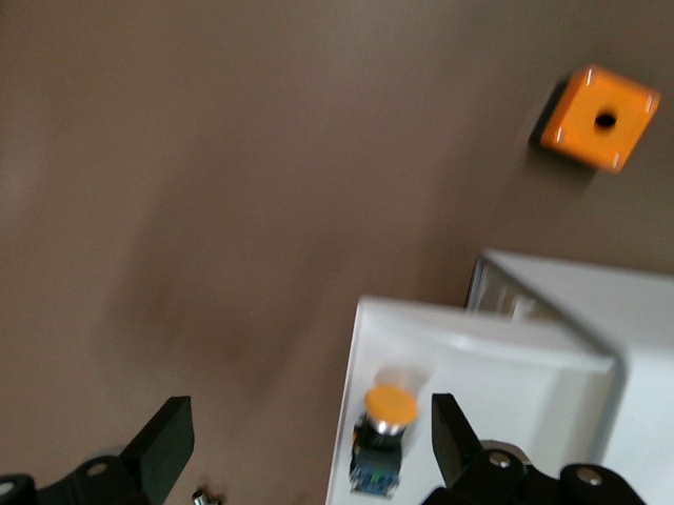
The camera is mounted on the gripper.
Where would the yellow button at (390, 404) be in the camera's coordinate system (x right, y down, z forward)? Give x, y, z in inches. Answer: (1.4, 4.2, 11.4)
